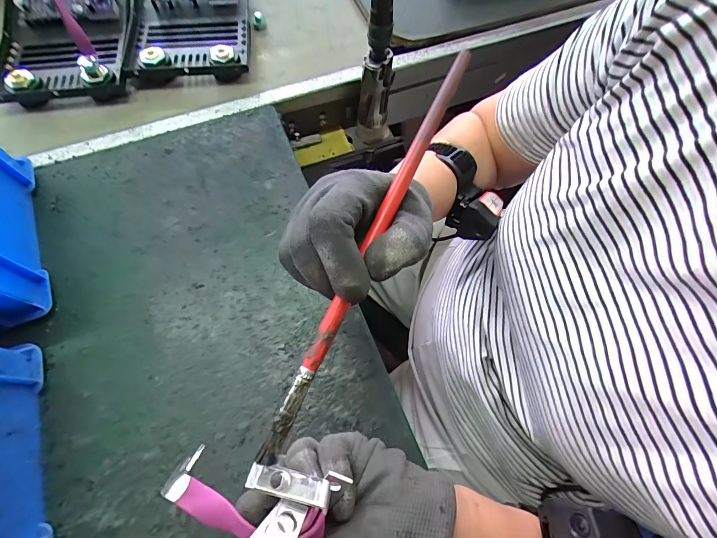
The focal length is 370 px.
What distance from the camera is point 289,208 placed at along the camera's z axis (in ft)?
1.361

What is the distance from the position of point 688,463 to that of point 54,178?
600 millimetres

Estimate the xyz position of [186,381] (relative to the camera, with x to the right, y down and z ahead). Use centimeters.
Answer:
(-16.0, 10.5, 34.3)

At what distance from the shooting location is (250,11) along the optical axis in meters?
0.527

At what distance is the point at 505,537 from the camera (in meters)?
0.225

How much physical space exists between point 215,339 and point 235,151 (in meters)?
0.229

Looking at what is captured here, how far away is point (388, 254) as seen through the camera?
19.6cm

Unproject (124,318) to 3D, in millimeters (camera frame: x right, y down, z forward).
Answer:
(-232, 49, 364)

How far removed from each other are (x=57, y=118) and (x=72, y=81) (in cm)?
5.1

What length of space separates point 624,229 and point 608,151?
50 millimetres

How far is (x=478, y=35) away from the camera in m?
0.545

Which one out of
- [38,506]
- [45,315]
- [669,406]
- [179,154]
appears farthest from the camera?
[179,154]

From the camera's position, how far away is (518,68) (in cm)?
60.5

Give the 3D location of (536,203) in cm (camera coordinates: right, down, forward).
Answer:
(13.5, -4.9, 27.8)

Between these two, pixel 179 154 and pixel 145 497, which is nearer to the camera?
pixel 145 497

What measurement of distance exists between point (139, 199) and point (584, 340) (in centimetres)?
45.1

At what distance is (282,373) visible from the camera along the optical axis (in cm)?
34.6

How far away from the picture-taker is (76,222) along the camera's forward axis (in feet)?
1.316

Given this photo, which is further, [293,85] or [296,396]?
[293,85]

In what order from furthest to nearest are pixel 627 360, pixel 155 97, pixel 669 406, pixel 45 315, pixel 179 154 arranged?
1. pixel 155 97
2. pixel 179 154
3. pixel 45 315
4. pixel 627 360
5. pixel 669 406

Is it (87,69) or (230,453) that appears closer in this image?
(230,453)

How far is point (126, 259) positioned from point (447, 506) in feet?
1.221

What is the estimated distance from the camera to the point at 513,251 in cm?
29.3
